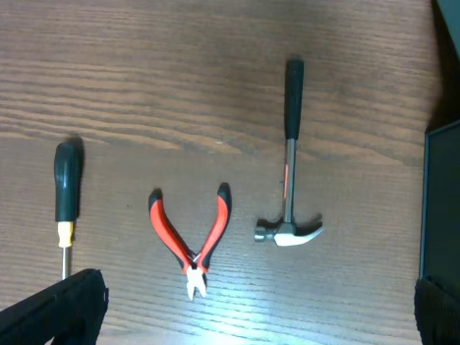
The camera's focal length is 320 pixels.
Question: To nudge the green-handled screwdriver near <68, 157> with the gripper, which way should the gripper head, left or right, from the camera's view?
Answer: left

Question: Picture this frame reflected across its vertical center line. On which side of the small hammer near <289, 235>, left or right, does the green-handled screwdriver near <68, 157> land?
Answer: right

